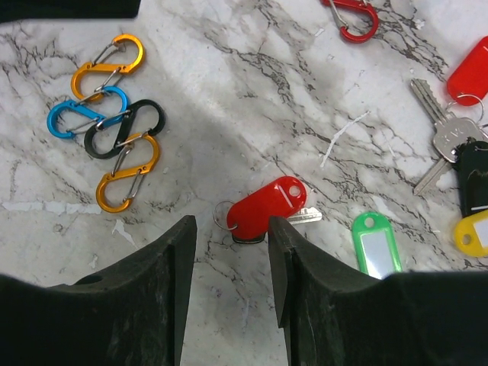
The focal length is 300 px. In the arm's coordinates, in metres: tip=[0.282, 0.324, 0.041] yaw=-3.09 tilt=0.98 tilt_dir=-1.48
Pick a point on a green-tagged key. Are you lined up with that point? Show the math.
Green-tagged key: pixel (375, 248)
Going straight down, the gripper lands at: (235, 220)
Offset right in the picture ≈ 0.078 m
Offset up in the picture ≈ -0.016 m
Picture right, in the arm's axes = (cos(yaw), sin(yaw)) = (cos(-3.09), sin(-3.09)) = (-0.999, -0.052)
Picture up, in the arm's axes = (-sin(yaw), cos(yaw)) = (0.052, -0.999)
Move = offset right × picture right + offset up × picture up = 0.078 × (-0.999, -0.052) + (-0.016) × (0.052, -0.999) = (-0.079, 0.012) m
Goal = tip + move = (0.282, 0.324) + (-0.079, 0.012) = (0.203, 0.336) m
Distance to move = √((-0.079)² + 0.012²) = 0.080 m
Lined up (within 0.02 m)? 0.080 ≥ 0.02, so no
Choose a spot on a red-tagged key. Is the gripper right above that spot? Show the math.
Red-tagged key: pixel (267, 207)
Going straight down, the gripper lands at: (235, 220)
Offset right in the picture ≈ 0.017 m
Offset up in the picture ≈ 0.007 m
Picture right, in the arm's axes = (cos(yaw), sin(yaw)) = (cos(-3.09), sin(-3.09)) = (-0.999, -0.052)
Picture up, in the arm's axes = (-sin(yaw), cos(yaw)) = (0.052, -0.999)
Move = offset right × picture right + offset up × picture up = 0.017 × (-0.999, -0.052) + 0.007 × (0.052, -0.999) = (-0.017, -0.008) m
Goal = tip + move = (0.282, 0.324) + (-0.017, -0.008) = (0.265, 0.316) m
Distance to move = √((-0.017)² + (-0.008)²) = 0.019 m
Lined up (within 0.02 m)? 0.019 < 0.02, so yes
